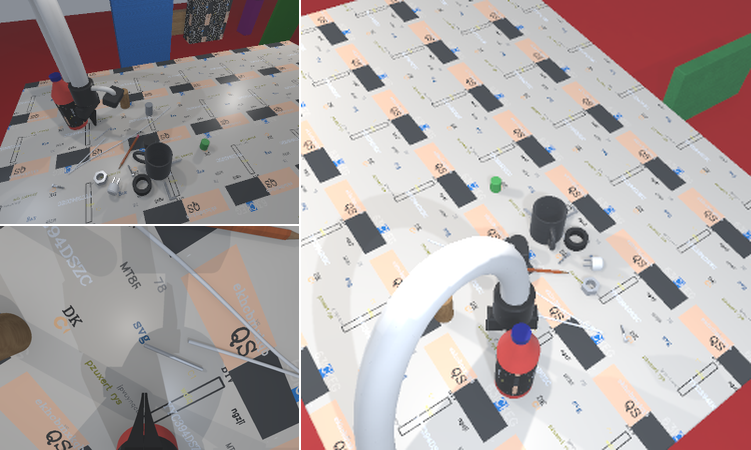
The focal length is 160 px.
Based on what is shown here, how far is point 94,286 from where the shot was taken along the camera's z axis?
135mm

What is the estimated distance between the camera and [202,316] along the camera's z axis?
14.4 cm

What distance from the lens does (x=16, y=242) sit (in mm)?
126

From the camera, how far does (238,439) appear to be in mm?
180

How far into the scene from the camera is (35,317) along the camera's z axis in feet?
0.461

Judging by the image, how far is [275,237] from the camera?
0.126m

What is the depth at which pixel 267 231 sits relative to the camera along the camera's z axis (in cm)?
12.2

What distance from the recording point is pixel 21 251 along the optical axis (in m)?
0.127

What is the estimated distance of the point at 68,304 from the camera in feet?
0.455
